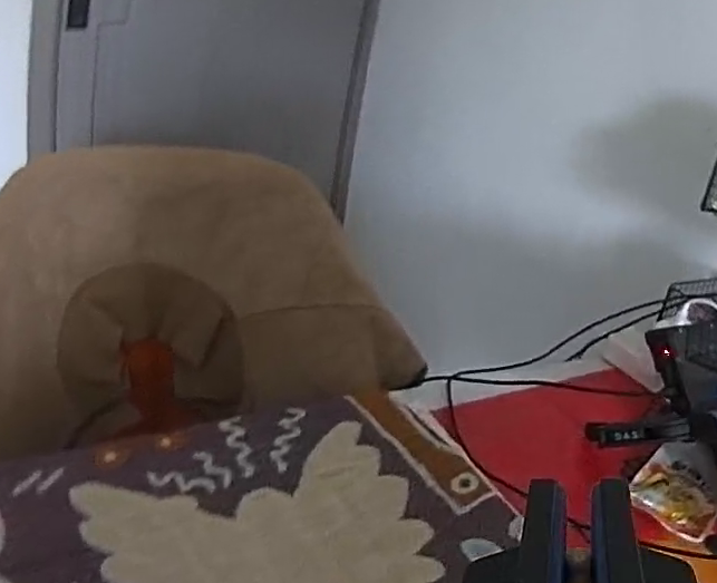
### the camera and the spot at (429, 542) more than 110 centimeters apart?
No

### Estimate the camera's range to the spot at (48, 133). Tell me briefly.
The distance from the camera to the spot at (48, 133) is 149.9 centimeters.

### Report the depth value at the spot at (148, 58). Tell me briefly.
The distance from the camera to the spot at (148, 58) is 152.7 centimeters.

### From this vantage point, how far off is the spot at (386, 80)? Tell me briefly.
From the viewpoint of this photo, the spot at (386, 80) is 167.1 centimeters away.

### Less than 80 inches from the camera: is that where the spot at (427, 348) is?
Yes

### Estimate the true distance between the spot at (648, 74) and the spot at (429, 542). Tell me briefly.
The 3D distance between the spot at (648, 74) and the spot at (429, 542) comes to 77.5 centimeters.

